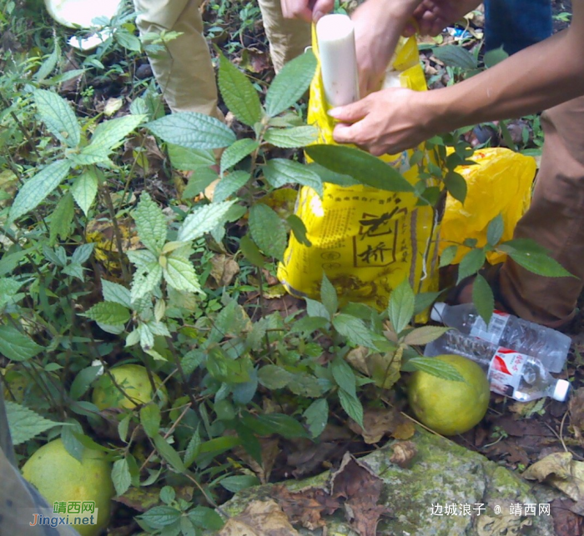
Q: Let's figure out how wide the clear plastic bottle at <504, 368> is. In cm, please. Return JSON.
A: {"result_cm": 7.1}
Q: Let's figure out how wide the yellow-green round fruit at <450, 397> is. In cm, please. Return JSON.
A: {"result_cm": 12.1}
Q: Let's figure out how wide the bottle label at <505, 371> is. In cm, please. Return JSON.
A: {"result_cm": 5.5}
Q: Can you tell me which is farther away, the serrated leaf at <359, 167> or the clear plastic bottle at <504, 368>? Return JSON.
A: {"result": "clear plastic bottle"}
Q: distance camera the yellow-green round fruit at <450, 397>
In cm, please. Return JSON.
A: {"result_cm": 122.0}
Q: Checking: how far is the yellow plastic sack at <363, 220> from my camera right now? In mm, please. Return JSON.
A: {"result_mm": 1256}
